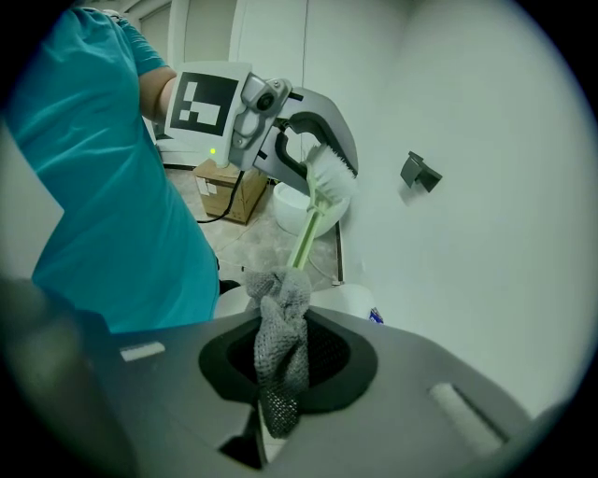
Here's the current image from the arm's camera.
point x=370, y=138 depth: 42.5 in
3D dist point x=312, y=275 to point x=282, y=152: 45.8 in
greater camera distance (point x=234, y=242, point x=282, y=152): Point x=234, y=242
